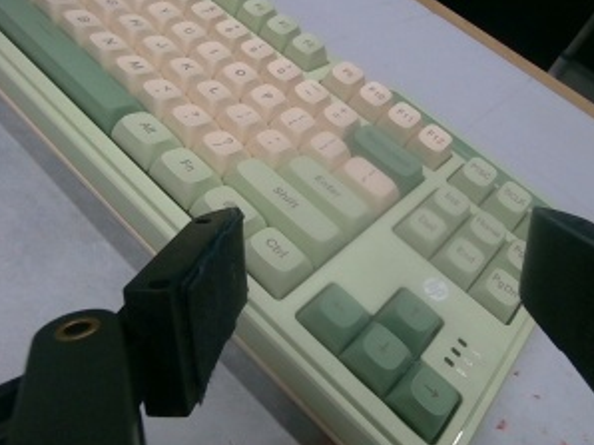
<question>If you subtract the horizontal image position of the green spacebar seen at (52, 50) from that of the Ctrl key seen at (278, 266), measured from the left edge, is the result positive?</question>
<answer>yes</answer>
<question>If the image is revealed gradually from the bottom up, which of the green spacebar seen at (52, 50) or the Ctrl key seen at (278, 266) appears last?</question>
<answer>the green spacebar</answer>
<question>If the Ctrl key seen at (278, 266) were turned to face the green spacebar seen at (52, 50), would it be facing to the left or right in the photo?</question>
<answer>left</answer>
